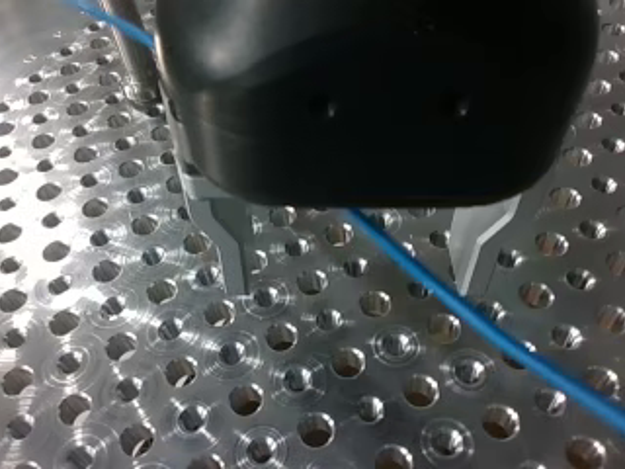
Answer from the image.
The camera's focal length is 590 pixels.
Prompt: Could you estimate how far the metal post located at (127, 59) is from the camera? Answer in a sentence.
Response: The picture puts the metal post located at (127, 59) at a depth of 22.3 cm.

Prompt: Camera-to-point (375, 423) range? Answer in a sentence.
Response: Point (375, 423) appears at a camera distance of 14.7 cm.

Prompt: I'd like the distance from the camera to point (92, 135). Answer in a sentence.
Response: The distance between the camera and point (92, 135) comes out to 22.5 cm.

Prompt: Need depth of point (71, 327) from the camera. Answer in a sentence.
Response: Point (71, 327) appears at a camera distance of 17.2 cm.

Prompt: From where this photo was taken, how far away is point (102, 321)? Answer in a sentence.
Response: The camera sees point (102, 321) at a depth of 17.2 cm.

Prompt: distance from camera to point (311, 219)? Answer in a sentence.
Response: The estimated depth of point (311, 219) from the camera is 19.1 cm.

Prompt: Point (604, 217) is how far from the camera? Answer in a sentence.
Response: Point (604, 217) is at a depth of 18.4 cm.

